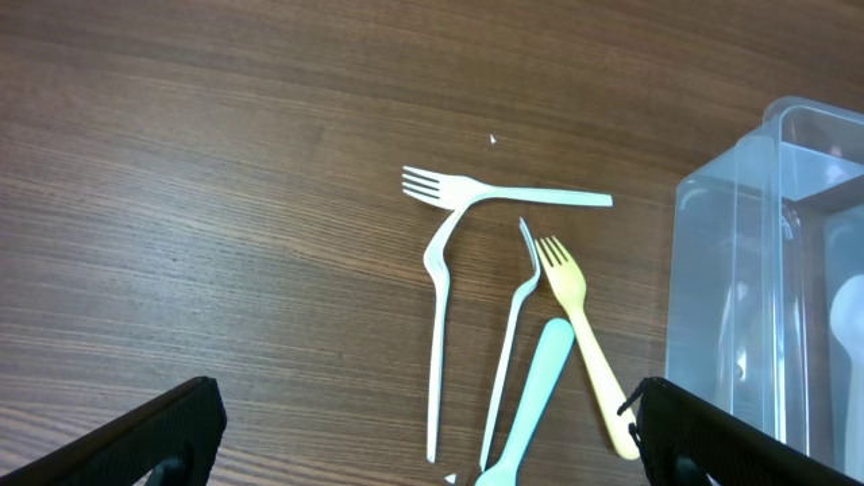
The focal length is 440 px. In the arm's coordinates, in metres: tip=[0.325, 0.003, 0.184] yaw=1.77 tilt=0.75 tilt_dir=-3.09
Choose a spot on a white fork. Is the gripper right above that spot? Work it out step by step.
White fork: pixel (446, 191)
Spot straight below the gripper: (389, 379)
Error right in the image ≈ 0.037 m
Error up in the image ≈ 0.133 m
Image right, in the arm's axes = (cos(yaw), sin(yaw)) = (cos(1.77), sin(1.77)) = (-0.198, 0.980)
Image up, in the arm's axes = (-sin(yaw), cos(yaw)) = (-0.980, -0.198)
Move = error right · image right + error up · image up = 0.037 · (-0.198, 0.980) + 0.133 · (-0.980, -0.198) = (-0.138, 0.010) m
New position = tip + move = (0.325, 0.003) + (-0.138, 0.010) = (0.187, 0.013) m
Distance to move = √((-0.138)² + 0.010²) = 0.138 m
Lined up (within 0.02 m)? 0.138 ≥ 0.02, so no
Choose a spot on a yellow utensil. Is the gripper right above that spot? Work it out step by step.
Yellow utensil: pixel (559, 263)
Spot straight below the gripper: (389, 379)
Error right in the image ≈ 0.120 m
Error up in the image ≈ 0.081 m
Image right, in the arm's axes = (cos(yaw), sin(yaw)) = (cos(1.77), sin(1.77)) = (-0.198, 0.980)
Image up, in the arm's axes = (-sin(yaw), cos(yaw)) = (-0.980, -0.198)
Move = error right · image right + error up · image up = 0.120 · (-0.198, 0.980) + 0.081 · (-0.980, -0.198) = (-0.103, 0.102) m
New position = tip + move = (0.325, 0.003) + (-0.103, 0.102) = (0.222, 0.105) m
Distance to move = √((-0.103)² + 0.102²) = 0.145 m
Lined up (within 0.02 m)? 0.145 ≥ 0.02, so no
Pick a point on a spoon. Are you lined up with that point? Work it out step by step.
Spoon: pixel (556, 338)
Spot straight below the gripper: (389, 379)
Error right in the image ≈ 0.115 m
Error up in the image ≈ 0.028 m
Image right, in the arm's axes = (cos(yaw), sin(yaw)) = (cos(1.77), sin(1.77)) = (-0.198, 0.980)
Image up, in the arm's axes = (-sin(yaw), cos(yaw)) = (-0.980, -0.198)
Move = error right · image right + error up · image up = 0.115 · (-0.198, 0.980) + 0.028 · (-0.980, -0.198) = (-0.050, 0.107) m
New position = tip + move = (0.325, 0.003) + (-0.050, 0.107) = (0.275, 0.110) m
Distance to move = √((-0.050)² + 0.107²) = 0.118 m
Lined up (within 0.02 m)? 0.118 ≥ 0.02, so no
